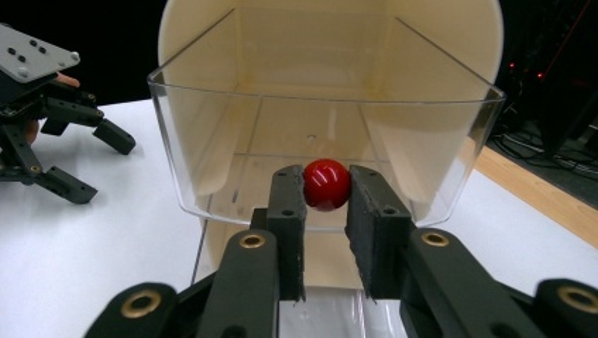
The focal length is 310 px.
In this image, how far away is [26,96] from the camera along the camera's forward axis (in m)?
0.267

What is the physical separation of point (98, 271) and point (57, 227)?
67mm

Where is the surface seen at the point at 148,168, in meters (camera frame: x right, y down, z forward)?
(-0.162, 0.000, 0.331)

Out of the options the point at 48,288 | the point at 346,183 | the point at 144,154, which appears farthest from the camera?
the point at 144,154

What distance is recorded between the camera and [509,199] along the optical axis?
0.333 meters

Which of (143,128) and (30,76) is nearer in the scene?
(30,76)

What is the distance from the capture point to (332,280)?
0.750 ft

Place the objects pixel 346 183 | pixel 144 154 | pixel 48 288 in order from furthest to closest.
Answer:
pixel 144 154
pixel 48 288
pixel 346 183

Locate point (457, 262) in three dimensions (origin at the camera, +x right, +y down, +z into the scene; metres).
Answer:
(0.032, 0.019, 0.062)

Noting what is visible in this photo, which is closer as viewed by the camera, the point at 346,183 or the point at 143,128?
the point at 346,183

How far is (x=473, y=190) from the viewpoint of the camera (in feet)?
1.113

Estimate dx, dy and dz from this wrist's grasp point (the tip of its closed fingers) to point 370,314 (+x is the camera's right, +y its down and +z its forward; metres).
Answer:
(0.043, 0.099, 0.109)

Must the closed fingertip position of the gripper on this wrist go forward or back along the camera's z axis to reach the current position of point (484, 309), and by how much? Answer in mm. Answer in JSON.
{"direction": "back", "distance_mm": 61}

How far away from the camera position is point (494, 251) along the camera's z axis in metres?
0.276

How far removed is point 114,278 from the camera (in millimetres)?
230

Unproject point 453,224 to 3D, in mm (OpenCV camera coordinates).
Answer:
(151, 55, 297)

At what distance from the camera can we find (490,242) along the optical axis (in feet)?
0.929

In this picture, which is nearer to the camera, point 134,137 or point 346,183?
point 346,183

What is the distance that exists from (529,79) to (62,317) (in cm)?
223.2

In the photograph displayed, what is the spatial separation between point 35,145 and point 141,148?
0.375 ft

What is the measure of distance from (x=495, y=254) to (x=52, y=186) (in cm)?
39.2

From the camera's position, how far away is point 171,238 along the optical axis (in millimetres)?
263

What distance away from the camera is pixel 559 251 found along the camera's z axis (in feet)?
0.921

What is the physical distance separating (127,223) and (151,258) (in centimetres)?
4.8

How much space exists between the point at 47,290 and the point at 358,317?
0.225 metres

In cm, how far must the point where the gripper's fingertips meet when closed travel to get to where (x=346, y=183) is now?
1.3

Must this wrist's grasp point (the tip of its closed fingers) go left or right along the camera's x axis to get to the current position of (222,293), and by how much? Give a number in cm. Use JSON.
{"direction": "left", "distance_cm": 2.2}
